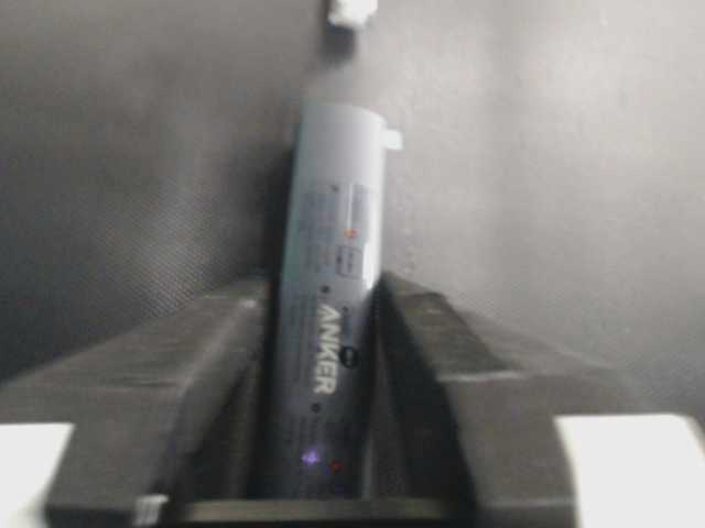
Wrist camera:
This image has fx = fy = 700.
Input: Could you estimate how far the surface at column 87, row 224 is from the camera, in millimeters?
Output: 143
Input: The surface at column 54, row 268 and the surface at column 60, row 238: distance, in millimeters?
Output: 7
Input: distance camera the surface at column 60, row 238
Use millimeters.
Output: 141
Input: Estimate depth: the surface at column 62, row 255. Use millimeters.
Output: 140
Input: How far does the surface at column 54, row 268 lie from the point of view of this shot, in millimeters?
Output: 138
Input: Say the depth of the surface at column 50, row 350. Use millimeters.
Output: 136
